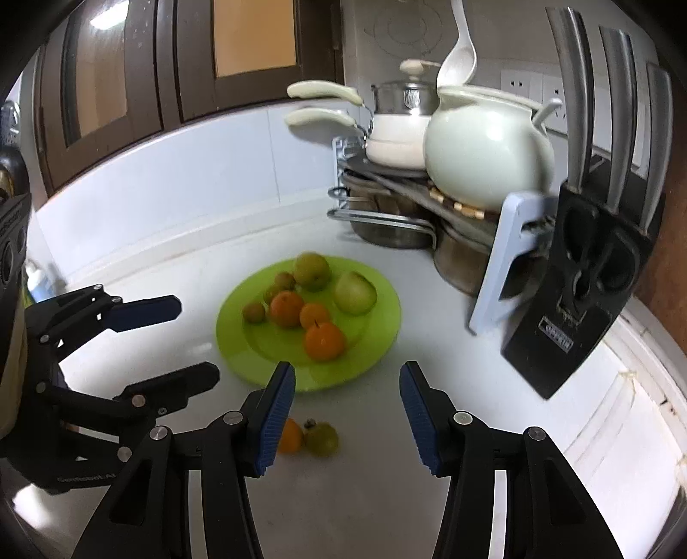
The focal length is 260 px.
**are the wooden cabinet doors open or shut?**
they're shut

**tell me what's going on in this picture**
black robot grippers are over a white kitchen counter with a green plate of fruit, some stacked pots and a black knife block.

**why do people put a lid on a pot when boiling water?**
a lid keeps the heat in so the water boils faster.

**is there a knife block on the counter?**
yes, there's a black knife block on the right side of the counter.

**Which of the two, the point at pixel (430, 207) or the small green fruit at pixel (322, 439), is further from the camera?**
the point at pixel (430, 207)

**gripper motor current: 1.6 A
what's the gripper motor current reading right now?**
the gripper motor current is 1.6 A.

